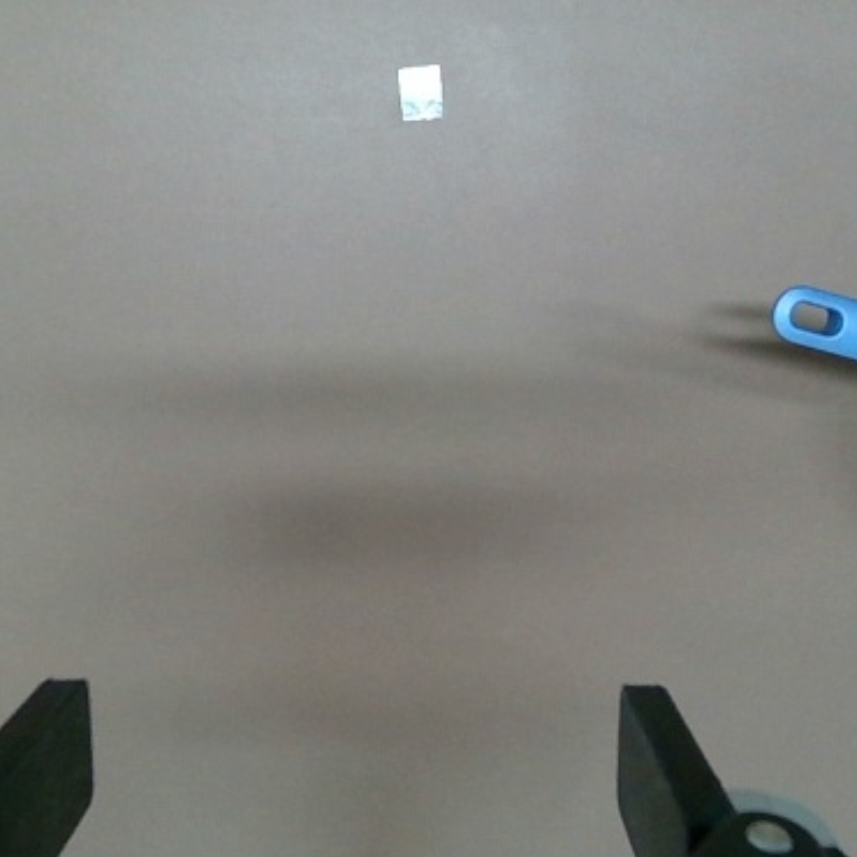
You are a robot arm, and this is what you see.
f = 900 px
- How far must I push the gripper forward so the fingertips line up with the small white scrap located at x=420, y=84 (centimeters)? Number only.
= 38.1
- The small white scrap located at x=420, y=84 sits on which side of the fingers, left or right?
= right
